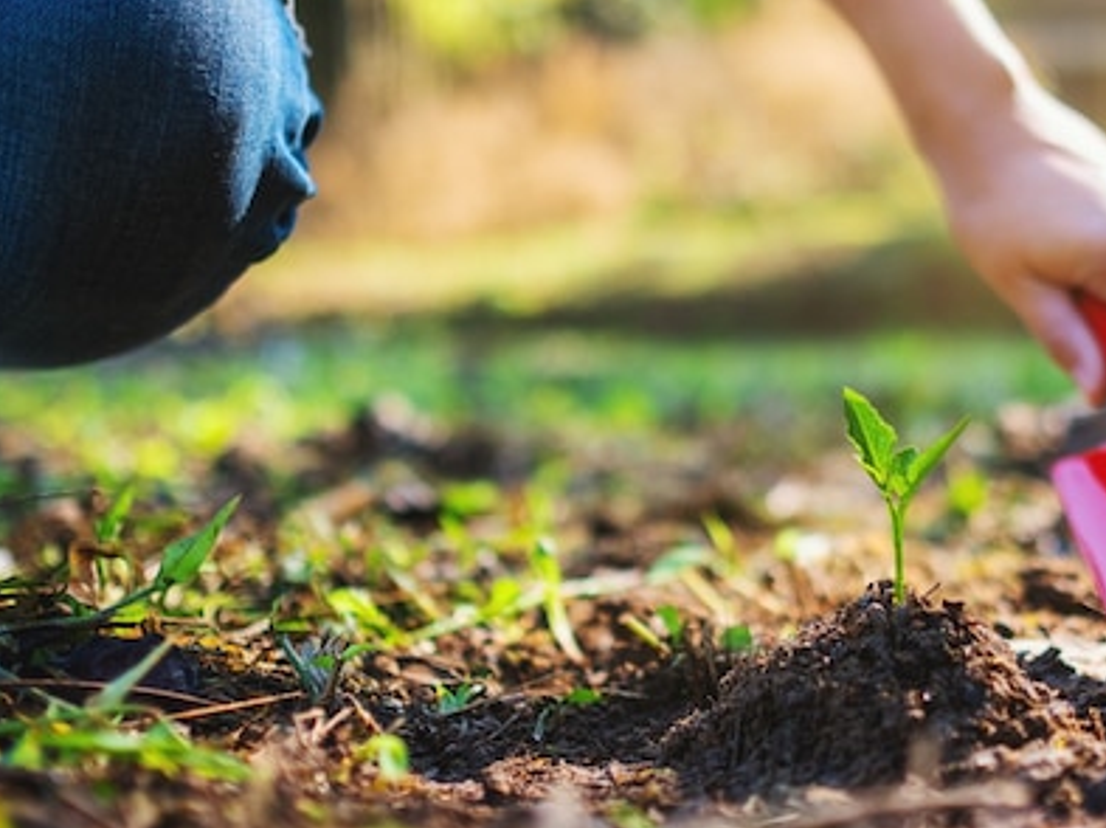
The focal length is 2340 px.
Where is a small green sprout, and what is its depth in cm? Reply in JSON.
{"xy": [893, 468], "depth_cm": 79.0}
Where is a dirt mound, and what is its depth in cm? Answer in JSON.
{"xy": [868, 702], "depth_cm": 73.9}
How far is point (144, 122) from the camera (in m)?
0.845
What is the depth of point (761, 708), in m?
0.762
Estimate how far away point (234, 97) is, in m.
0.864
